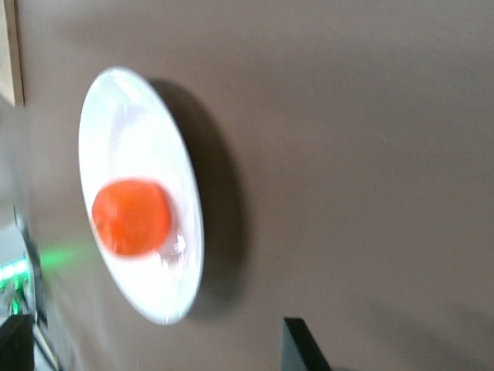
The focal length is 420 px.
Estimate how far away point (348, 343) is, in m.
0.25
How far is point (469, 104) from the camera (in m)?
0.17
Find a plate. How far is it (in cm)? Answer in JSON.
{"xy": [131, 138], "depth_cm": 40.8}
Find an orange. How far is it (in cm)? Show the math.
Position in the image: (131, 213)
Opposite edges: (92, 223), (169, 212)
Size in pixels = sqrt((169 - 92)^2 + (223 - 212)^2) = 78 px
True size: about 6.9 cm
Distance = focal length * true size / size in pixels = 420 * 6.9 / 78 = 37.2 cm
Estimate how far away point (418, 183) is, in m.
0.20
